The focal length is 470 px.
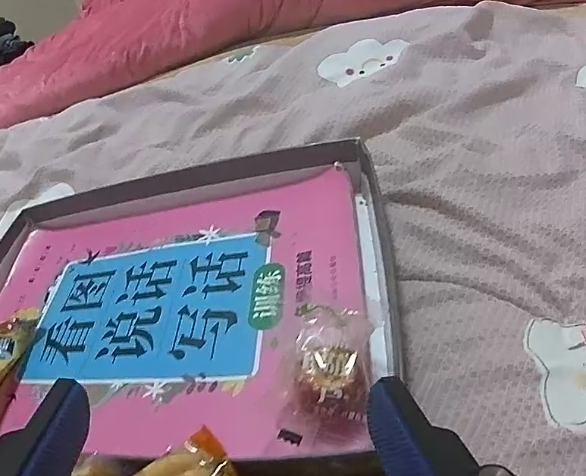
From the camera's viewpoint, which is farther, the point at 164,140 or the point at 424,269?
the point at 164,140

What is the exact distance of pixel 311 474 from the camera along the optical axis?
6.71 inches

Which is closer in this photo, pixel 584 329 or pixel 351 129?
pixel 584 329

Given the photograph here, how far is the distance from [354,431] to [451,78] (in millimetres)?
331

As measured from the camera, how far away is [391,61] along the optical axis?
0.45 m

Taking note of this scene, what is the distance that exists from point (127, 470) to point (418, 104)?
0.33 meters

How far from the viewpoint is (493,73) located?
0.38m

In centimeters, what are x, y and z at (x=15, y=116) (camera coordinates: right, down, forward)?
(-44.6, -20.7, 64.7)

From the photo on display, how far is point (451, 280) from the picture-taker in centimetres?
24.4

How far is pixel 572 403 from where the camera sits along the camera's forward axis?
0.17 metres

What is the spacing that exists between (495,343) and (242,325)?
5.34 inches

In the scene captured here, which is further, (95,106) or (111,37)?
(111,37)

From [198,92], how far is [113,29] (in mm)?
375

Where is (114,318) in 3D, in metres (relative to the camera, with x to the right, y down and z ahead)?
(-0.113, 0.051, 0.279)

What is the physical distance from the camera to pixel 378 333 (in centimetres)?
22.3

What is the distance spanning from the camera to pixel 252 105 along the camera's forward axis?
43.7 centimetres

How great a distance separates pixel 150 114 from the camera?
491 millimetres

